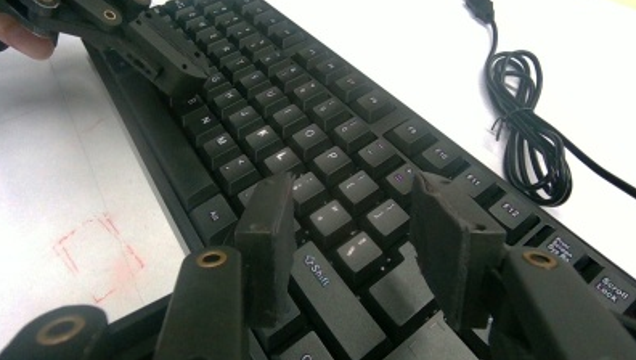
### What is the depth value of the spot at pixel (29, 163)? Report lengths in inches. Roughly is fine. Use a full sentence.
The spot at pixel (29, 163) is at a depth of 8 inches.

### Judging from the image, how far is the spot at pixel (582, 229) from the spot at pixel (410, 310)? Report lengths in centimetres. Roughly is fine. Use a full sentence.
Measured in 3D, the distance from the spot at pixel (582, 229) to the spot at pixel (410, 310) is 10 centimetres.

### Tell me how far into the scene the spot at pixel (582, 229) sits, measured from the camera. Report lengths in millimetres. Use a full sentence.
The distance between the lens and the spot at pixel (582, 229) is 160 millimetres.

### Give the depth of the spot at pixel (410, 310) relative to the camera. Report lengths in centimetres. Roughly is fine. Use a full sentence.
The range from the camera to the spot at pixel (410, 310) is 12 centimetres.

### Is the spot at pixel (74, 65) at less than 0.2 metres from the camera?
no

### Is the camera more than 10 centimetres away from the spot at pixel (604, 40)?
yes

